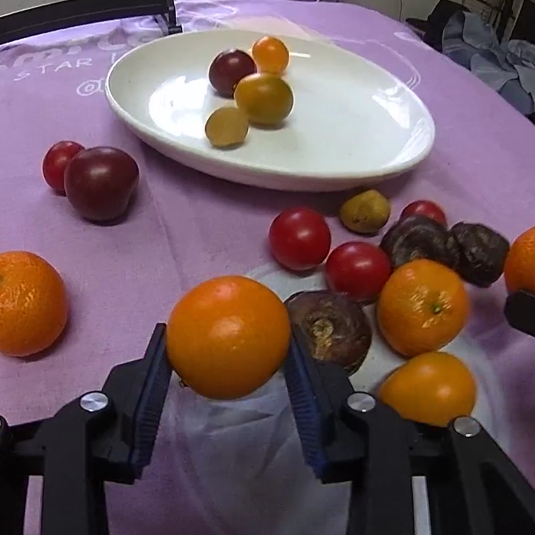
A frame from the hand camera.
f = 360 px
<question>Width of the red tomato at (x=301, y=237) greater than 7.2 centimetres?</question>
<answer>No</answer>
